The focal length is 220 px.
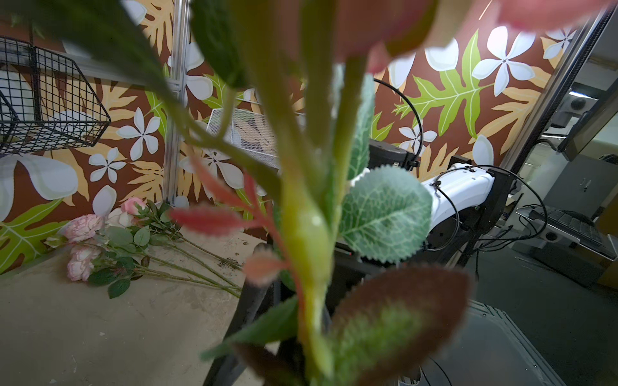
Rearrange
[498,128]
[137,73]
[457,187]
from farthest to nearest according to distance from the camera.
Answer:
[498,128] > [457,187] > [137,73]

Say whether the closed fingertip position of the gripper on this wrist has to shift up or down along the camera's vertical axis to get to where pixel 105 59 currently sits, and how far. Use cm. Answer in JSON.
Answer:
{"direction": "up", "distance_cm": 8.4}

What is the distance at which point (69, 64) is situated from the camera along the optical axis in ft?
1.37

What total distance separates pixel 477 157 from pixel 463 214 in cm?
33.1

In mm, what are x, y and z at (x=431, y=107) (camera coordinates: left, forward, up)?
(-346, 604, 217)

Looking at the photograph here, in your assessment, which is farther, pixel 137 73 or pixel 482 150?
pixel 482 150

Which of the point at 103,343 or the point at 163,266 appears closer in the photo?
the point at 103,343

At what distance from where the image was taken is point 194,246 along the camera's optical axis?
2.060ft

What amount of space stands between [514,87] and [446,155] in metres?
0.21

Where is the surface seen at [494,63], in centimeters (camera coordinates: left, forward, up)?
(-47.9, 55.3, 30.7)

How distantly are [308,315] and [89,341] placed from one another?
512 millimetres

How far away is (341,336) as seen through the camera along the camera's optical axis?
0.07 meters

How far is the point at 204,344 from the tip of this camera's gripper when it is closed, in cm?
43.5

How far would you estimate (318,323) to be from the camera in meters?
0.07

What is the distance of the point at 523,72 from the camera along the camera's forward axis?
548 mm

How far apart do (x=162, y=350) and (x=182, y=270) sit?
187 mm

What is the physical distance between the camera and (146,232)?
1.885 feet

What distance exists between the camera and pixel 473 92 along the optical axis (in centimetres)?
57.8

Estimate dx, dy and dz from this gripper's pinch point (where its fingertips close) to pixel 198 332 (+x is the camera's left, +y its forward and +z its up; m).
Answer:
(0.217, 0.332, -0.211)

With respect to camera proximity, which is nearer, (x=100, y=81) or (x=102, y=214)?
(x=100, y=81)

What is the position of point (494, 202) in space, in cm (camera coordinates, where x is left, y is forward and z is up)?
(-31.9, 36.7, -1.8)

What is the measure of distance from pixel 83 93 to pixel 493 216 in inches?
33.78

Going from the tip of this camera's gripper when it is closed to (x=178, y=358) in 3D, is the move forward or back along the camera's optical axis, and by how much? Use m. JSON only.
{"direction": "forward", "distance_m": 0.284}

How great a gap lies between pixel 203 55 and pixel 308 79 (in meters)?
0.04

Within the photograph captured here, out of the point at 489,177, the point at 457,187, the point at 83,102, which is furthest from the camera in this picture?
the point at 83,102

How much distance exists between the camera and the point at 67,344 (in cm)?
35.1

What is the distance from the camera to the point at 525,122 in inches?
22.70
